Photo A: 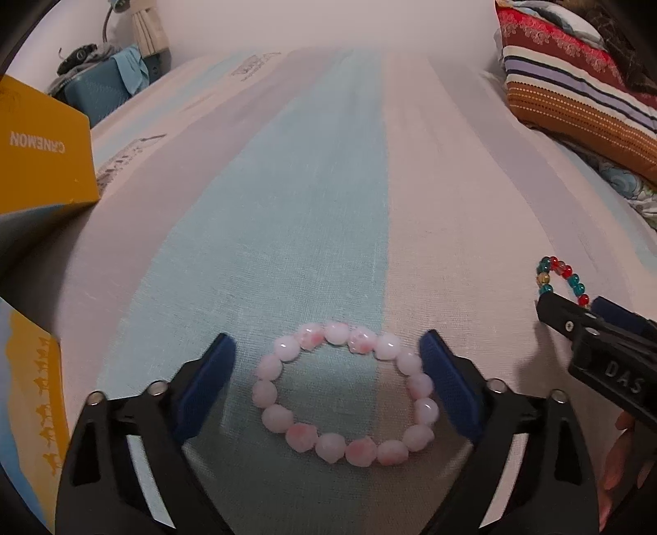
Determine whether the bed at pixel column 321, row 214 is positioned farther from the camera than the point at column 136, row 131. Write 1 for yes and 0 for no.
0
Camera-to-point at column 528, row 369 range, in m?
That's 0.096 m.
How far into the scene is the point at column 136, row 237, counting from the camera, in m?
Somewhere near 0.156 m.
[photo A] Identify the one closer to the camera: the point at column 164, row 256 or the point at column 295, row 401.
Looks like the point at column 295, row 401.
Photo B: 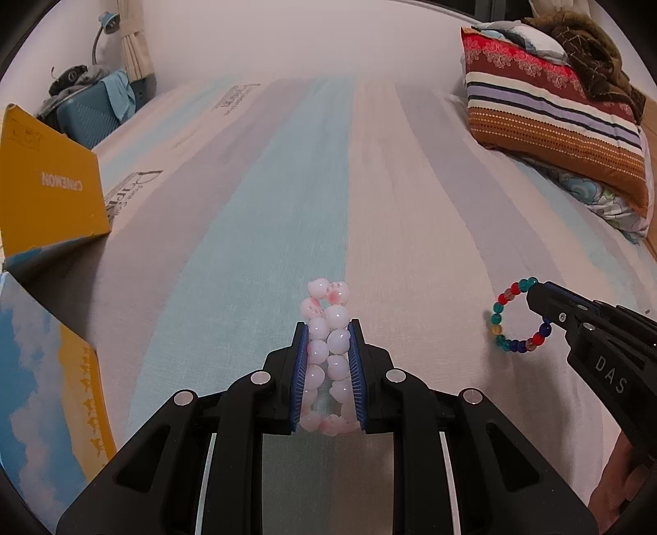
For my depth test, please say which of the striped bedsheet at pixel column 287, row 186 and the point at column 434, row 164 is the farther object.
The point at column 434, row 164 is farther.
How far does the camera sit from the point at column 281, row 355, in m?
Roughly 0.091 m.
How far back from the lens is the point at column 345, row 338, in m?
Around 0.111 m.
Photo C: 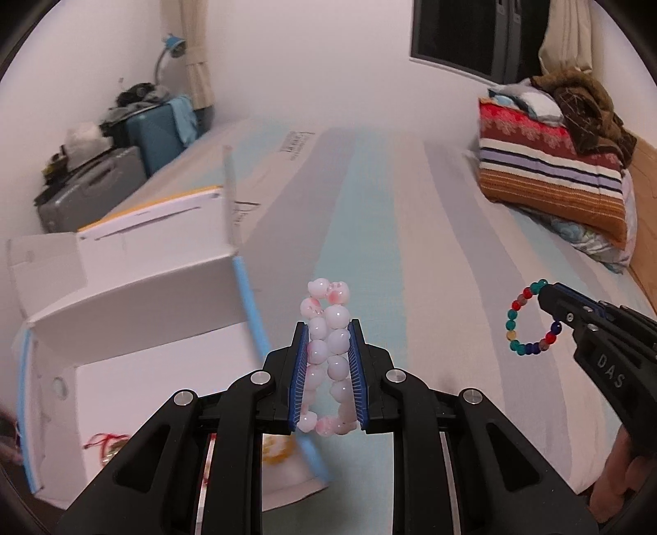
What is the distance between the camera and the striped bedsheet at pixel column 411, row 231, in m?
It's roughly 0.536 m from the lens.
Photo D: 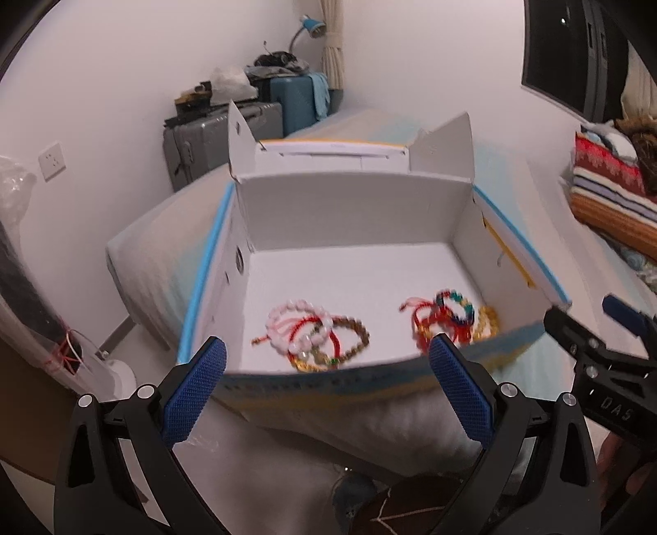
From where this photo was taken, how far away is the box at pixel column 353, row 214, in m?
Close to 0.338 m.
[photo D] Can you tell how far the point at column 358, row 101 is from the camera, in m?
Roughly 1.193 m.
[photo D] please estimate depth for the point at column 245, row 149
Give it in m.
About 0.365 m.
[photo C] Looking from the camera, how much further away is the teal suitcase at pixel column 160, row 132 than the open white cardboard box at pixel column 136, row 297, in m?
Just about 0.549 m.
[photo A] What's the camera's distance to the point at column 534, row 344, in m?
Roughly 0.104 m from the viewpoint.
